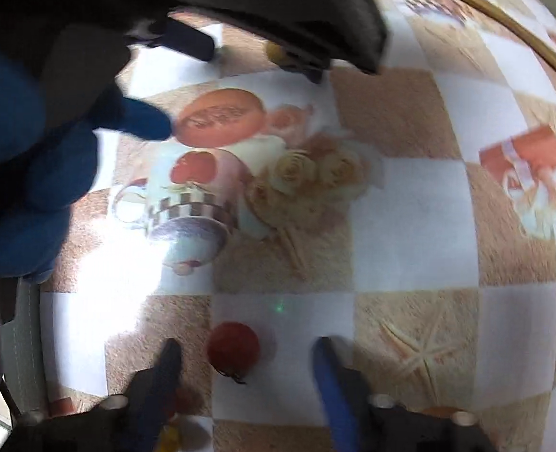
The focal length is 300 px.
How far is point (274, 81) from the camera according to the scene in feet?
0.515

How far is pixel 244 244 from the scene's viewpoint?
0.447 ft

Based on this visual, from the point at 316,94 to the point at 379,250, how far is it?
0.294 ft

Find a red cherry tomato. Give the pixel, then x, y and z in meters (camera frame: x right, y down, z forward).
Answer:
(232, 347), at (-0.018, 0.048, 0.108)

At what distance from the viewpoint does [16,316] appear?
0.407 feet

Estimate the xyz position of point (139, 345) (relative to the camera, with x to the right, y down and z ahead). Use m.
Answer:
(-0.071, 0.061, 0.131)

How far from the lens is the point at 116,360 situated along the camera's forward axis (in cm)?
13.1

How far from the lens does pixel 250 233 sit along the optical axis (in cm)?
13.7

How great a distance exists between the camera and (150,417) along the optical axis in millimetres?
65

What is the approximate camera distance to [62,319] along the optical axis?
0.464 ft

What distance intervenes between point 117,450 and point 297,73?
0.616ft

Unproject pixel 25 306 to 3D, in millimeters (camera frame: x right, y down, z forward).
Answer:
(-164, 46, 133)

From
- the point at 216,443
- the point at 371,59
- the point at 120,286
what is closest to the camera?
the point at 371,59

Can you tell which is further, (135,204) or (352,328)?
(135,204)

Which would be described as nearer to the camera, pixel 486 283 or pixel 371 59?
pixel 371 59

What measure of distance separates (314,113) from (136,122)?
8.8 cm

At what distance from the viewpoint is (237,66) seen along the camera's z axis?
0.164 meters

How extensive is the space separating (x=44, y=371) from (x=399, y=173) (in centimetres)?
25.0
